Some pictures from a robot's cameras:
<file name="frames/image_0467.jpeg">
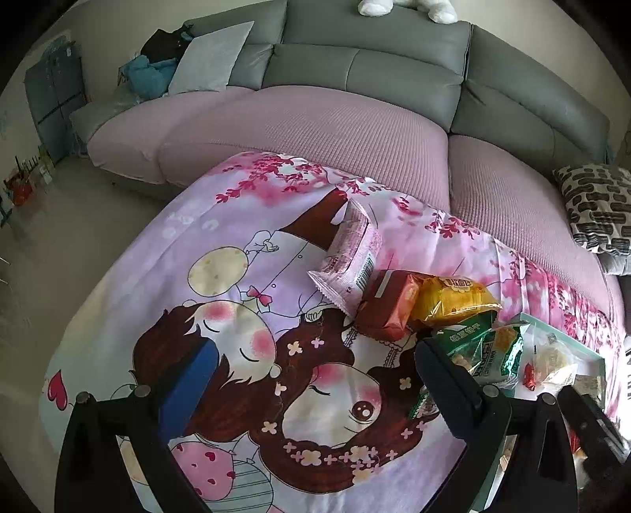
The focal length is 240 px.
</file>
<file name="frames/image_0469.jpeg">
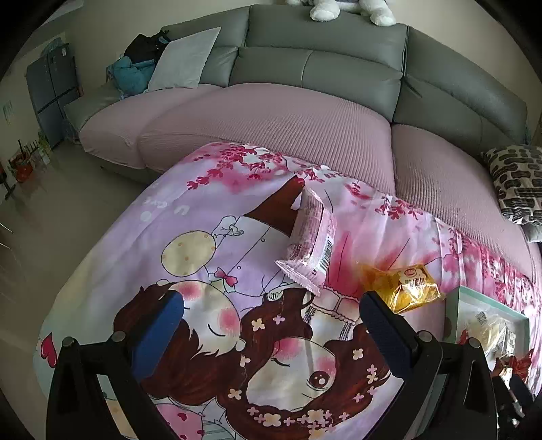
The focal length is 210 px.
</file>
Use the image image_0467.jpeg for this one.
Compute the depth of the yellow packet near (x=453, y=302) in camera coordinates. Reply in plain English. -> The z-distance from the camera to the yellow packet near (x=453, y=302) is 0.194 metres.
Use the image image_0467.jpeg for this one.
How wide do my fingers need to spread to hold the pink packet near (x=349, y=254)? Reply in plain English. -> The true width of the pink packet near (x=349, y=254) is 0.047 metres.
